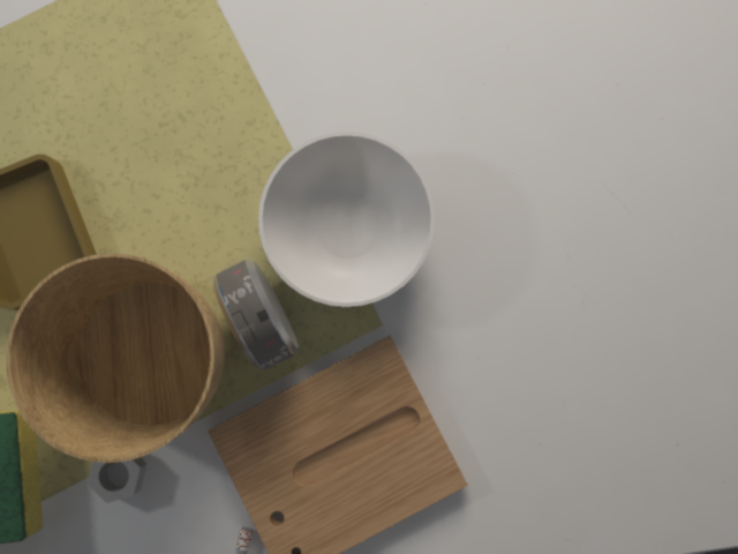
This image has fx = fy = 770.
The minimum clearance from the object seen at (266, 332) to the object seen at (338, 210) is 0.4 inches.
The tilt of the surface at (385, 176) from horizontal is 47°.
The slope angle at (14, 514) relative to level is 1°.
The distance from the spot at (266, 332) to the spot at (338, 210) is 5.5 inches.
